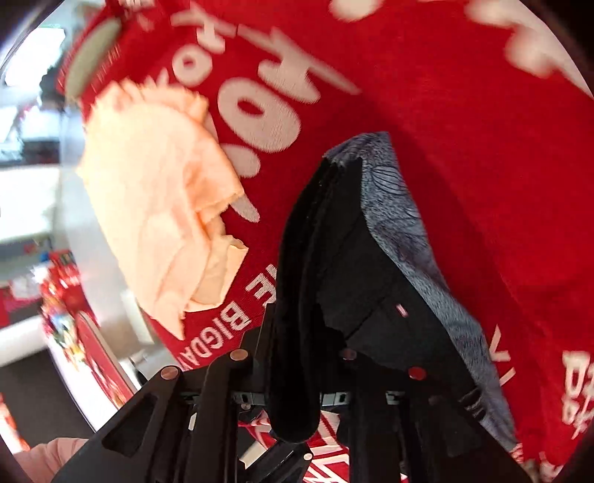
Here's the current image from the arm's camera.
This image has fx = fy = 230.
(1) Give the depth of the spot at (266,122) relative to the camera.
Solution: approximately 23 cm
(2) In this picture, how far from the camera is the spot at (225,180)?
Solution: approximately 24 cm
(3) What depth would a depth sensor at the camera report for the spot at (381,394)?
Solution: approximately 6 cm
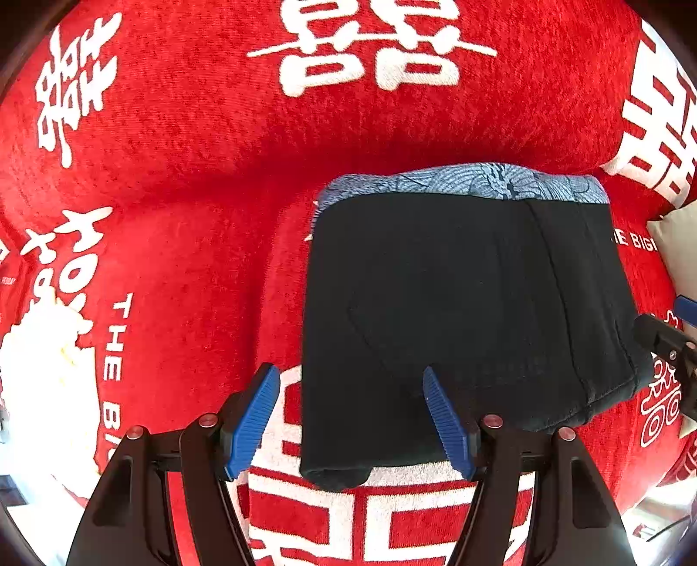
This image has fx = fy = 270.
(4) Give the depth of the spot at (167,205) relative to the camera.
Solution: approximately 26 cm
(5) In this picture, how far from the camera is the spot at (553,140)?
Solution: approximately 17 cm
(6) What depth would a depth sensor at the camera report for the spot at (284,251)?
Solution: approximately 26 cm
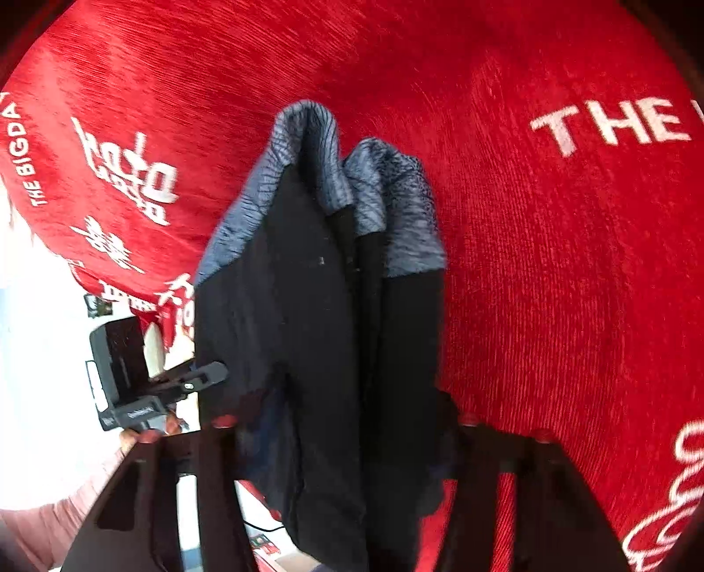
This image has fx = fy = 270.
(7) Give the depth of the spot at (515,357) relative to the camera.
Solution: approximately 10 cm
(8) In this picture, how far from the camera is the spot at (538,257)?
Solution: approximately 10 cm
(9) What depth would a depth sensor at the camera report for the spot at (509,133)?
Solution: approximately 10 cm
